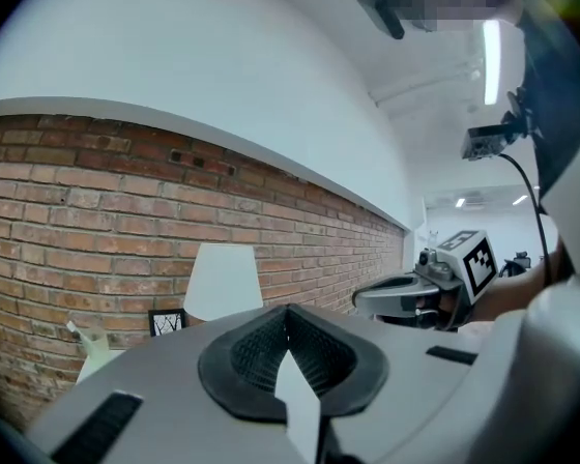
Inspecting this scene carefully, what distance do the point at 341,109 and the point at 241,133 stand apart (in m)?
0.828

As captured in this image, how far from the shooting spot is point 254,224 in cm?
60.1

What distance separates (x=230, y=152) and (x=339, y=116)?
734 millimetres

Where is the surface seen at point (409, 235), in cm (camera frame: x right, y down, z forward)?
(229.9, 6.5, 259.0)

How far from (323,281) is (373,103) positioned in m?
2.076

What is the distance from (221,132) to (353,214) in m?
1.038

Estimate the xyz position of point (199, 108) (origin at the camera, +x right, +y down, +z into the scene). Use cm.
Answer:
(-24.4, -33.7, 32.3)

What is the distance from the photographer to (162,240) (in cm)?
38.9

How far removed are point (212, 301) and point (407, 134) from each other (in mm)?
3789

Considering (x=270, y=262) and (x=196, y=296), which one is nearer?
(x=196, y=296)

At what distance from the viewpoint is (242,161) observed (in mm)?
563

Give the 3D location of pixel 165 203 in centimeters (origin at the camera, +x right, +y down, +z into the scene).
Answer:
(-37.7, -8.7, 39.5)

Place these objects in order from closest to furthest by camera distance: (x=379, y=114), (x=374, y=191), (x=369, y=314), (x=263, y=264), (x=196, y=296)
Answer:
1. (x=369, y=314)
2. (x=196, y=296)
3. (x=263, y=264)
4. (x=374, y=191)
5. (x=379, y=114)

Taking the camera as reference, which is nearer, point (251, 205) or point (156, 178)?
point (156, 178)

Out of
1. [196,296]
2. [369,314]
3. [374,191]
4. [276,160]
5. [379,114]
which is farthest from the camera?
[379,114]

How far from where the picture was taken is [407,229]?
240.9 cm

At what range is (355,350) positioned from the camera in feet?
0.167

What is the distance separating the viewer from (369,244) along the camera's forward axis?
136.6cm

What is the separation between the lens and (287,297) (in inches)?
27.73

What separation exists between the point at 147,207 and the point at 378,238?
5.958ft

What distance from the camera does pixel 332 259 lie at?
0.954 m

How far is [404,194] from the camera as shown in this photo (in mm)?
2087

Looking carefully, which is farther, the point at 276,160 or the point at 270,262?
the point at 270,262
